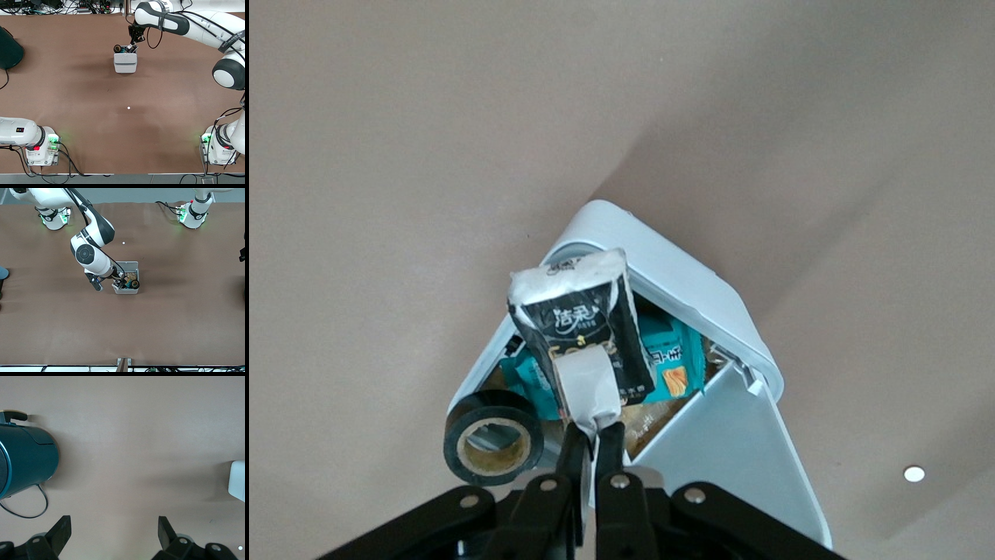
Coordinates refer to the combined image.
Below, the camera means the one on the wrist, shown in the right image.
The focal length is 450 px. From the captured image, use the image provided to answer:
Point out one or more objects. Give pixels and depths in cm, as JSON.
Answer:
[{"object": "black packet", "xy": [581, 321], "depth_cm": 19.1}]

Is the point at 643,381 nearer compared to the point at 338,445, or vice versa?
the point at 643,381

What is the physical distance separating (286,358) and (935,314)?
54.5cm

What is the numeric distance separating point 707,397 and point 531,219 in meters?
0.177

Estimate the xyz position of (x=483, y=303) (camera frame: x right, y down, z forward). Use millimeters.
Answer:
(-113, 18, 362)

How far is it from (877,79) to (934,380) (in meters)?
0.249

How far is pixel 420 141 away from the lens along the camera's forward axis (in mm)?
313

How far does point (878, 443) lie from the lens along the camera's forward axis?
40.4cm

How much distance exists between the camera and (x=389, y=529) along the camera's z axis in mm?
99

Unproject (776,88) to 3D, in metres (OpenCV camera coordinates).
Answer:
(0.098, -0.125, 0.291)

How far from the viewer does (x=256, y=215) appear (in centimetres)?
34.0

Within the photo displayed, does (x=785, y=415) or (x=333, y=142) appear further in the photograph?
(x=785, y=415)

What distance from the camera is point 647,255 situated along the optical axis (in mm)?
254

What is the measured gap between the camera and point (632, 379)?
0.215 metres

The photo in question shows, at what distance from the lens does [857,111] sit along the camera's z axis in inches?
11.58

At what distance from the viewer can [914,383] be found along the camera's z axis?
377 millimetres

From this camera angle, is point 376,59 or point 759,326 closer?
point 376,59

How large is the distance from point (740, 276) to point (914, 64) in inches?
6.88
